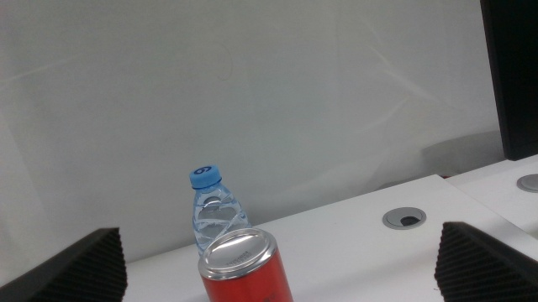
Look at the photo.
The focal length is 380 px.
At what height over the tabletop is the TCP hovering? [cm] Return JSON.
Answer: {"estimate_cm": 22.0}
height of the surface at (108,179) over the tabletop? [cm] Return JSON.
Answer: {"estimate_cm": 13.0}
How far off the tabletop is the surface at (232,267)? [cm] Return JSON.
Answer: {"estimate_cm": 12.2}
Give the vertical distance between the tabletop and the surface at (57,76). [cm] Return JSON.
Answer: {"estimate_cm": 28.7}
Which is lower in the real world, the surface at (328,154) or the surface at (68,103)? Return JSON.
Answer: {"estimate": "surface at (328,154)"}
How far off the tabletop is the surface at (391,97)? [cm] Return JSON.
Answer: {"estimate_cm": 13.1}
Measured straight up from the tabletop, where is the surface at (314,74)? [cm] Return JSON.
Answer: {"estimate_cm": 20.1}
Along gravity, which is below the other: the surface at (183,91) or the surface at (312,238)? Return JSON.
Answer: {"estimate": "surface at (312,238)"}
